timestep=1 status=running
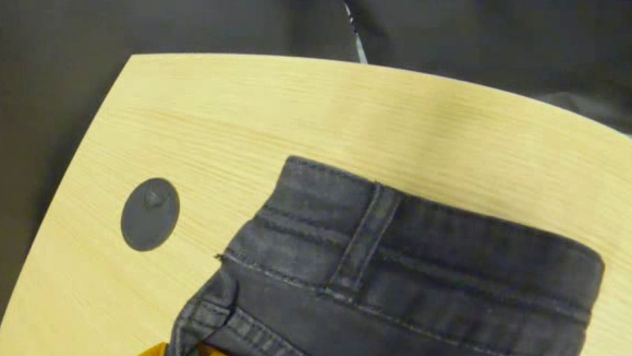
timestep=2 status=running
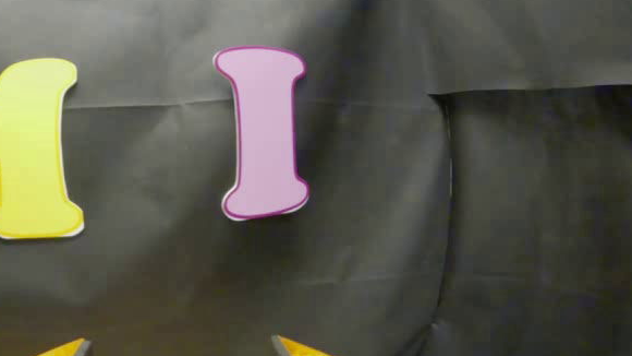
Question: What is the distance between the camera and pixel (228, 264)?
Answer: Approx. 22.9 in.

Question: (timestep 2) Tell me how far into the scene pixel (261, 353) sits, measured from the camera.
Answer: Approx. 25.6 in.

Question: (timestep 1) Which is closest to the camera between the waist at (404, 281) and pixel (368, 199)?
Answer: The waist at (404, 281).

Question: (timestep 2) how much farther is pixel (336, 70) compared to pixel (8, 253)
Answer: Approx. 12.4 in.

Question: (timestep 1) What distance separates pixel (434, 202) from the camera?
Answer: Approx. 6.1 in.

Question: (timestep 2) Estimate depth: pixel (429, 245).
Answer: Approx. 31.8 in.

